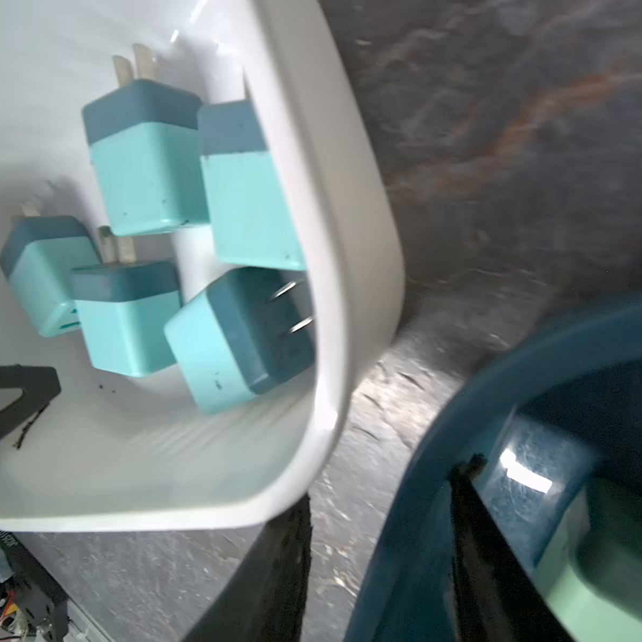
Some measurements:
**Need to know: does aligning with the light blue plug seen at (x=255, y=237) require a leftward move of the jaws?
Options: Yes | No**
Yes

**Suppose you drive the end effector forward by 10cm. Would you still come up short of the light blue plug seen at (x=255, y=237)?
Options: Yes | No**
No

**In the tool frame, what's the up-or-down component of the offset to the light blue plug seen at (x=255, y=237) from the tool axis?
Options: up: 5.9cm | down: 5.9cm**
up: 5.9cm

